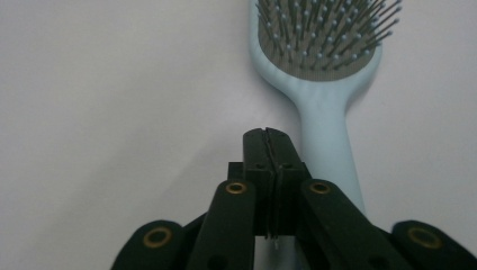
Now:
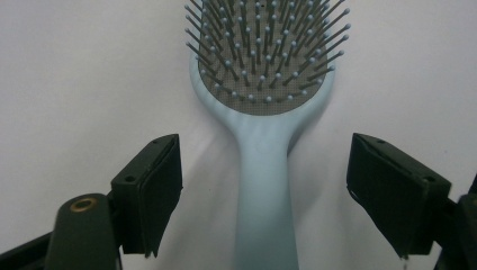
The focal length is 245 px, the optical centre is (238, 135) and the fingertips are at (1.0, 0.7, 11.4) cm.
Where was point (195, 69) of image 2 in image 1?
[256, 43]
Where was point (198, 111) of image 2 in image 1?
[253, 85]
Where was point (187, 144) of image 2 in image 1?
[244, 114]
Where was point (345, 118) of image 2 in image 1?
[391, 93]
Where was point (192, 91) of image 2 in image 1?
[250, 65]
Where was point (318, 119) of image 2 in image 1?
[365, 94]
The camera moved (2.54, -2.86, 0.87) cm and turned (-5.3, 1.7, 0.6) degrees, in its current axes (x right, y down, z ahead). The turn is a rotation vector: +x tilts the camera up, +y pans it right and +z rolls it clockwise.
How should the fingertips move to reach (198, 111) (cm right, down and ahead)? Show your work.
Same point in image 1: (253, 85)
Lens distortion: small
Without the rotation = (253, 85) rotated by (5.3, -1.7, -0.6) degrees = (245, 61)
Shift in y = 61 - 111 = -50 px
Pixels from centre = 61 - 135 = -74 px
Depth = (focal length × move down - pixels from centre × move ahead) / shift = (245 × (-2.86) - (-74) × 0.87) / (-50) = (-700.7 - (-64.38)) / (-50) = -636.32 / (-50) = 12.7 cm
Right of the camera = (x - centre x) × depth / focal length = (198 - 238) × 12.7 / 245 = -2.1 cm
Down from the camera = (y - centre y) × depth / focal length = (111 - 135) × 12.7 / 245 = -1.2 cm
Offset = (right, down, depth) - fingertips = (-2.1, -1.2, 12.7) - (1.0, 0.7, 11.4) = (-3.1, -1.9, 1.3) cm
Would closing now pinch that exact spot? no
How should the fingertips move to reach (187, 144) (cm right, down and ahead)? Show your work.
Same point in image 1: (244, 114)
Lens distortion: small
Without the rotation = (244, 114) rotated by (5.3, -1.7, -0.6) degrees = (236, 91)
Shift in y = 91 - 144 = -53 px
Pixels from centre = 91 - 135 = -44 px
Depth = (focal length × move down - pixels from centre × move ahead) / shift = (245 × (-2.86) - (-44) × 0.87) / (-53) = (-700.7 - (-38.28)) / (-53) = -662.42 / (-53) = 12.5 cm
Right of the camera = (x - centre x) × depth / focal length = (187 - 238) × 12.5 / 245 = -2.6 cm
Down from the camera = (y - centre y) × depth / focal length = (144 - 135) × 12.5 / 245 = 0.5 cm
Offset = (right, down, depth) - fingertips = (-2.6, 0.5, 12.5) - (1.0, 0.7, 11.4) = (-3.6, -0.2, 1.1) cm
Would closing now pinch that exact spot? maybe
